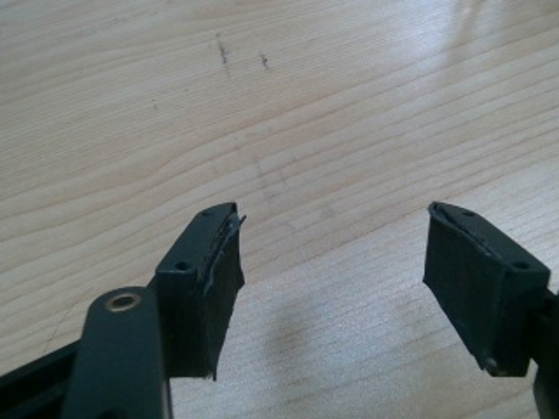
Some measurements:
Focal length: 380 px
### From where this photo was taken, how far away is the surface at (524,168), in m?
Its depth is about 0.146 m.

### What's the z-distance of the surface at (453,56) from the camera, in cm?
Looks like 18.3 cm.

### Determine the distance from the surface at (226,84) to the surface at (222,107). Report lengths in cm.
I get 1.7 cm.

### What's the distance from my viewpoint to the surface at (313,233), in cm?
15.0 cm, roughly.

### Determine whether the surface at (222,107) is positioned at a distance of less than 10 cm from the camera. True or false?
False.

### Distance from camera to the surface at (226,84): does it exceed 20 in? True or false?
False.

